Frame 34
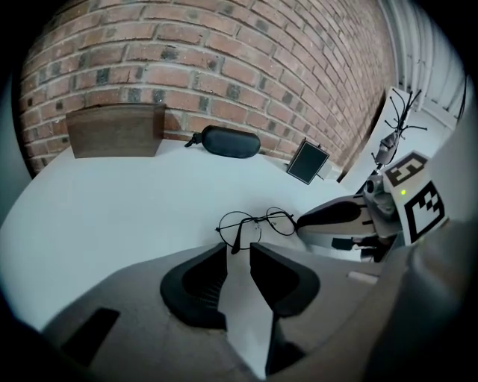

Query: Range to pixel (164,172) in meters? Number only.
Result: 0.174
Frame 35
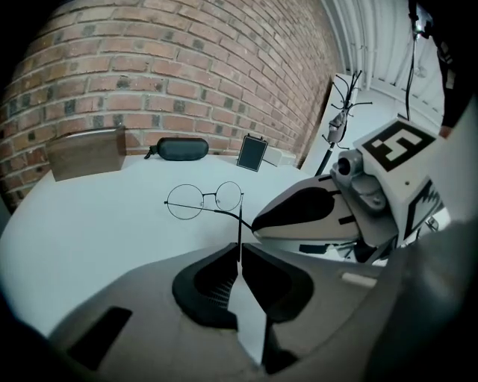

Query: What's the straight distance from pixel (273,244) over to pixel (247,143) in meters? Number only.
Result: 0.352
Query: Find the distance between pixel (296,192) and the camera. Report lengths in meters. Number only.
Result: 0.124
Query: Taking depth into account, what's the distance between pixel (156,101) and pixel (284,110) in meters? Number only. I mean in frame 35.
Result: 0.723
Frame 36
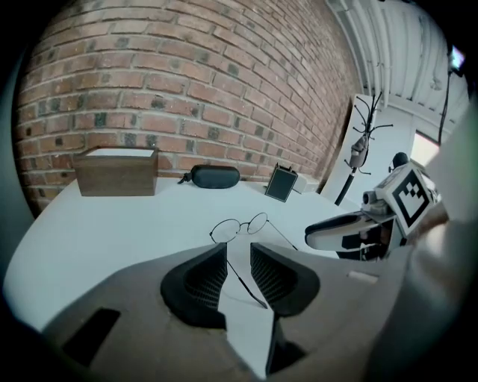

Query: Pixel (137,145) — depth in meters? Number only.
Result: 0.258
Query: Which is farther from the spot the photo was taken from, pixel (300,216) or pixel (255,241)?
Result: pixel (300,216)
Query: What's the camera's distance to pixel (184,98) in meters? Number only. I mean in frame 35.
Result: 0.298
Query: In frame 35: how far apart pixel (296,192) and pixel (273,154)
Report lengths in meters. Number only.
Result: 0.542
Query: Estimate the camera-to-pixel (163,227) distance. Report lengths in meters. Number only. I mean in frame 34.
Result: 0.109
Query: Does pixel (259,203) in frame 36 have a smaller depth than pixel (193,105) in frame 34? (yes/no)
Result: no
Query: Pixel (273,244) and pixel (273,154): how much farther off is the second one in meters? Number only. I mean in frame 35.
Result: 0.504
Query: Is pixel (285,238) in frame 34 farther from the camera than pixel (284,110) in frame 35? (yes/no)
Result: no
